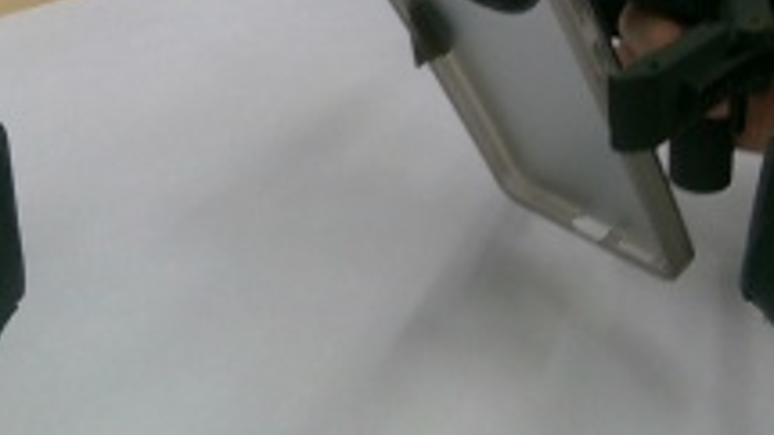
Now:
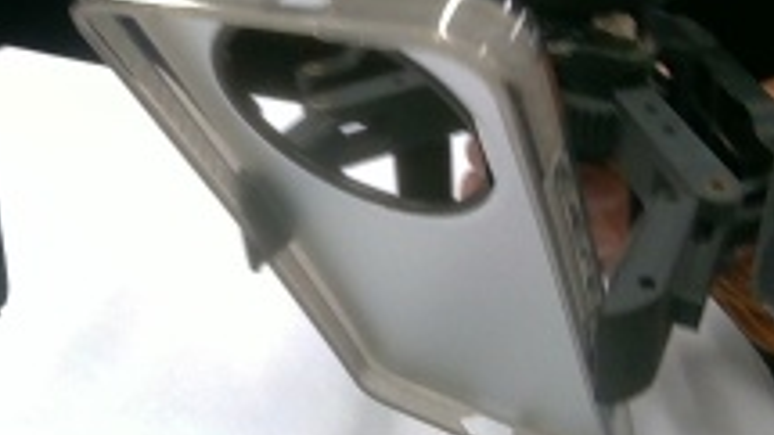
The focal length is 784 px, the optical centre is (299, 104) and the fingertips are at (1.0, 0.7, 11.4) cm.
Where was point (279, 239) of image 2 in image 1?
[439, 49]
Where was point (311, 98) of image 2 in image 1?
out of view
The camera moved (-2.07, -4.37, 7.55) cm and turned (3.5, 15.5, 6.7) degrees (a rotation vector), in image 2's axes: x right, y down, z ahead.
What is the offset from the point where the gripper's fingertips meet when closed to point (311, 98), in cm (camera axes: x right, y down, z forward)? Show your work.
Match in image 1: out of view, so can't triangulate
Estimated depth ≈ 22.1 cm
Right of the camera = (x - centre x) * depth / focal length = (311 - 299) * 22.1 / 784 = 0.3 cm
Down from the camera = (y - centre y) * depth / focal length = (98 - 104) * 22.1 / 784 = -0.2 cm
Offset = (right, down, depth) - fingertips = (0.3, -0.2, 22.1) - (1.0, 0.7, 11.4) = (-0.7, -0.9, 10.7) cm
Between the fingers? no
